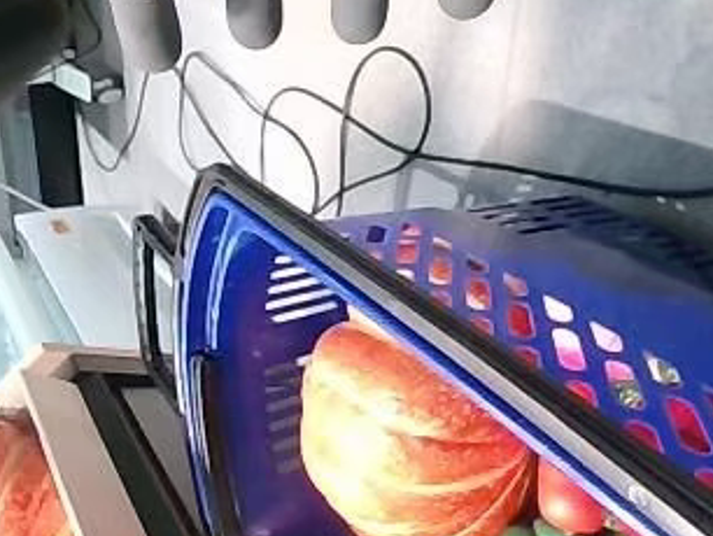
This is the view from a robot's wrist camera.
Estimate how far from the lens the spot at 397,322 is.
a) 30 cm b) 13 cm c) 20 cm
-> a)
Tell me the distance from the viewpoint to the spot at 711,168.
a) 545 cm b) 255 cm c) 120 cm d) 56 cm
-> d)
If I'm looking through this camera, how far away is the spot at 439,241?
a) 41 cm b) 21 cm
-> a)
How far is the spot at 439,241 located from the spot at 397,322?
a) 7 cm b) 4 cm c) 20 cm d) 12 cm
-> d)
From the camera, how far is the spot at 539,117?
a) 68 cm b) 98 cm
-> a)
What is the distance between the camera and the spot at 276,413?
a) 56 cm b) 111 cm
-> a)
